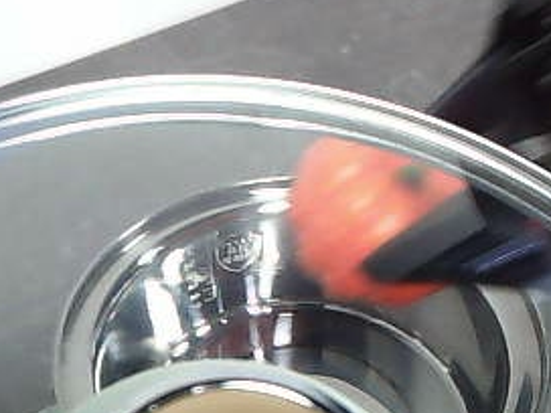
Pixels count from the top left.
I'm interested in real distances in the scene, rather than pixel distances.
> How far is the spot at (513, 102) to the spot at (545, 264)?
9.8 centimetres
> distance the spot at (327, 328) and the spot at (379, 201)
21.9 centimetres
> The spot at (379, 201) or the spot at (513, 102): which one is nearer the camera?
The spot at (379, 201)
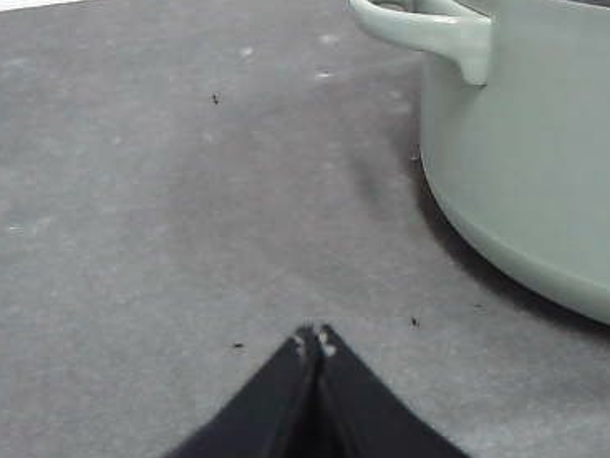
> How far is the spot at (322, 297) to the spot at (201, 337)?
5.5 centimetres
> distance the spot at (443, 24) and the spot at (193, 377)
16.5 centimetres
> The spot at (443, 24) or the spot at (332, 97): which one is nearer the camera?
The spot at (443, 24)
